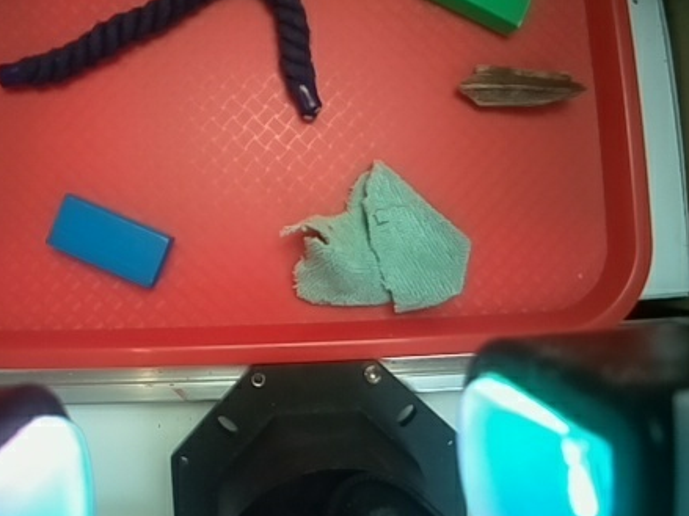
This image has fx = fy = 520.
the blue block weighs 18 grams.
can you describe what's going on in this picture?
a red tray holds a dark twisted rope, a blue block, a folded piece of greenish cloth, a brown woody-looking piece and part of a green block. below the tray, parts of a black gripper with glowing teal-white fingertips show at the bottom of the view.
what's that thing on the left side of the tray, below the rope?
it's a blue rectangular block.
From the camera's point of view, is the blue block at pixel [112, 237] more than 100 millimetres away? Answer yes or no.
yes
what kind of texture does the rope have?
twisted, spiral strands
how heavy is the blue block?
18 grams
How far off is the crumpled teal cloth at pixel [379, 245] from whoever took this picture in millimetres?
around 280 millimetres
